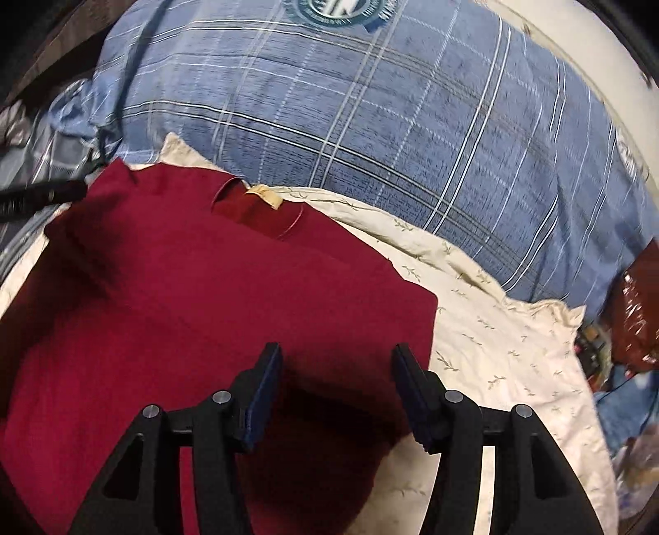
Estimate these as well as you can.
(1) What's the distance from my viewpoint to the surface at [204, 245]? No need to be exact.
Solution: 7 in
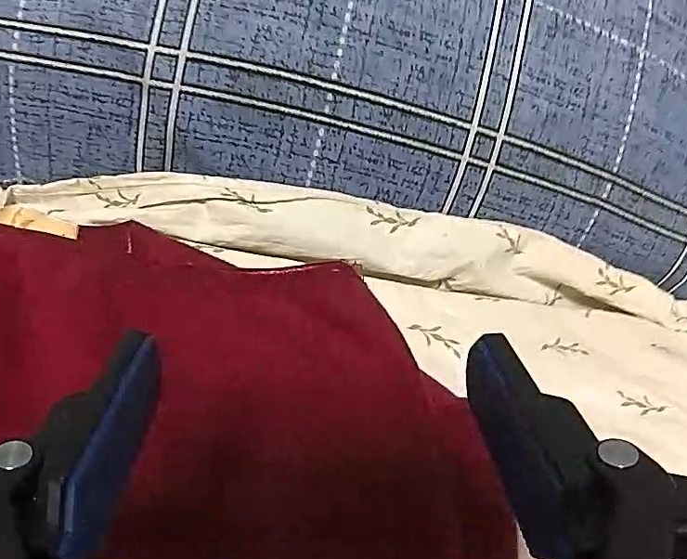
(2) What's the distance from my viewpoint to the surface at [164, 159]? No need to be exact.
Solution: 10 in
